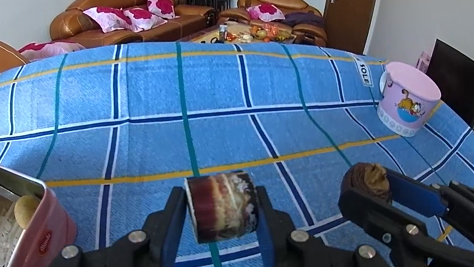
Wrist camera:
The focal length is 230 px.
Question: Which side of the blue checked cloth located at (111, 124) would you tap to send it away from the middle of the picture, left or right?
Answer: right

Question: Would cropping away the left half of this picture keep the part of the blue checked cloth located at (111, 124) in view?
Answer: no

